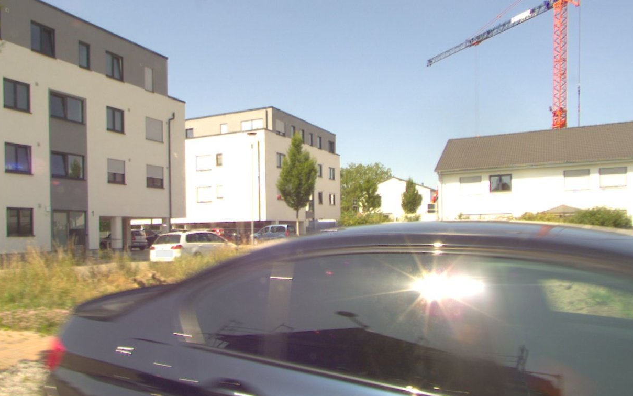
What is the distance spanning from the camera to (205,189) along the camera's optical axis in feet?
156

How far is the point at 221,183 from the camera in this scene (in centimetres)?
4690

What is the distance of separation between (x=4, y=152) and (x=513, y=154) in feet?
119

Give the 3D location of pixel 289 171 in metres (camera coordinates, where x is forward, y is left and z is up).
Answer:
(29.26, 1.61, 1.44)

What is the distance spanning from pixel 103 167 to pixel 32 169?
4.55 meters

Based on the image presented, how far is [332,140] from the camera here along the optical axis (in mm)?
61323

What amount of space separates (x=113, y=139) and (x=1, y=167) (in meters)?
7.34

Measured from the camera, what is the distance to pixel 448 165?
43716 mm

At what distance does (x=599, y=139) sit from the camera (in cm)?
4273

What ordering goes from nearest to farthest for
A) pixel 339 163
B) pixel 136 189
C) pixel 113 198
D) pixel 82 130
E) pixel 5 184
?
1. pixel 5 184
2. pixel 82 130
3. pixel 113 198
4. pixel 136 189
5. pixel 339 163

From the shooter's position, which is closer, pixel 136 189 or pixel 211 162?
pixel 136 189

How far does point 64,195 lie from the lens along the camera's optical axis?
2468 cm

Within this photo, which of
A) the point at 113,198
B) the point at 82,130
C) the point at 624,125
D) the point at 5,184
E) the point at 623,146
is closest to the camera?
the point at 5,184

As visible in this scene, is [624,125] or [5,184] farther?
[624,125]

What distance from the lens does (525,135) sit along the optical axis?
1839 inches

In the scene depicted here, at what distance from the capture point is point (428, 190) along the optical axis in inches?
2702

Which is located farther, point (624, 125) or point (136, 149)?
point (624, 125)

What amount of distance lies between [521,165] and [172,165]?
25.5 metres

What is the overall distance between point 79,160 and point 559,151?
1354 inches

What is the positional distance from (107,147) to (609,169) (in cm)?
3377

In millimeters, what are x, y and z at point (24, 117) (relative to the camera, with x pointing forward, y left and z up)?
(22765, 13690, 3672)

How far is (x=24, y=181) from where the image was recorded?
22543 mm

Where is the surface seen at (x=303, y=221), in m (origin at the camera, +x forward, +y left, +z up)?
(52.63, 1.43, -2.30)
